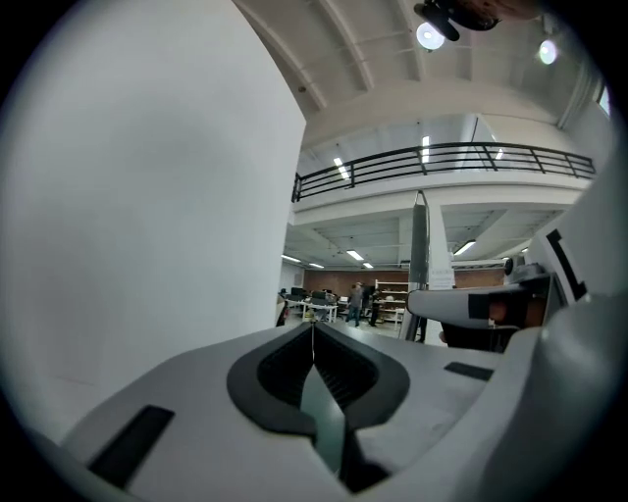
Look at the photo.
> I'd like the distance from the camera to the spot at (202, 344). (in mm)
241 mm
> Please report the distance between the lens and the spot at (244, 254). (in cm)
35.5 cm
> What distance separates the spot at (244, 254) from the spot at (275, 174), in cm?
28.7 cm
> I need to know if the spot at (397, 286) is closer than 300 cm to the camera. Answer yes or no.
no
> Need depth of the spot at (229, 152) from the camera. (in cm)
30.8 cm
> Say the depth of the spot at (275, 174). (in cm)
45.4 cm
